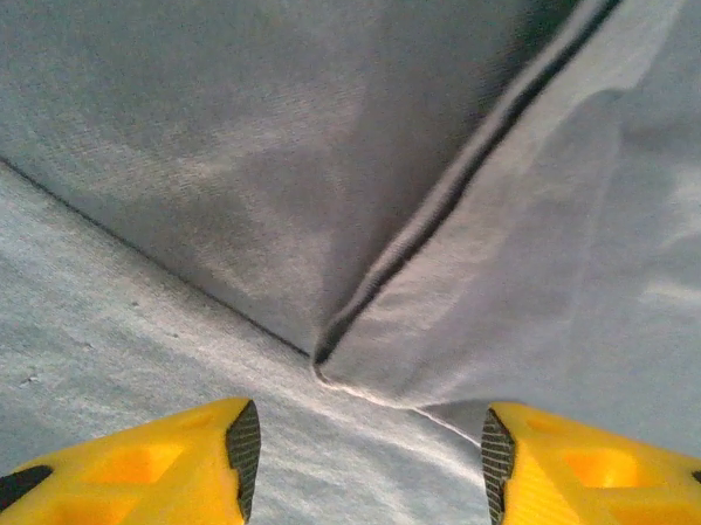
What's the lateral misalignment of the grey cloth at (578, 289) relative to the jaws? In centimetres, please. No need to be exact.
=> Right by 7 centimetres
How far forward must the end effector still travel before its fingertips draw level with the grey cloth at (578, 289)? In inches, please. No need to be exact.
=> ~2 inches
